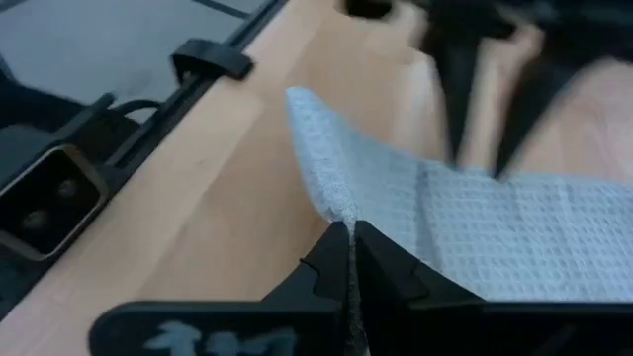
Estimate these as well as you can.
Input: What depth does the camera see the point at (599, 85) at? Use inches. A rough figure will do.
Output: 13 in.
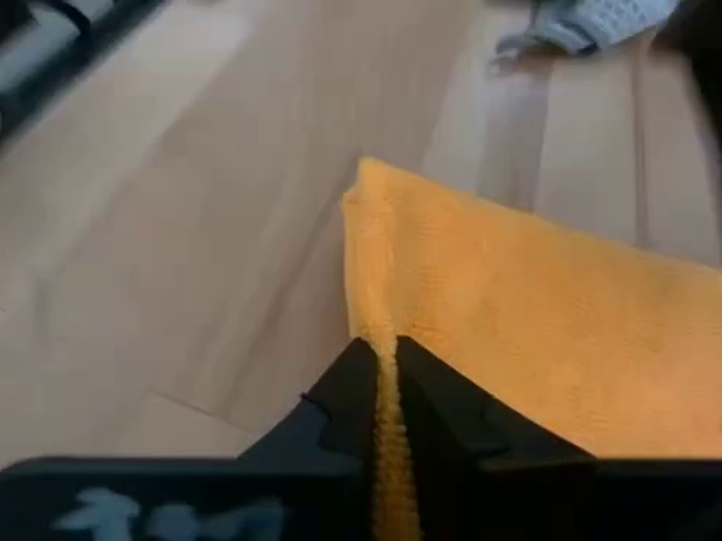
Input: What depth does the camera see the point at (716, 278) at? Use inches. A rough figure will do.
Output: 7 in.
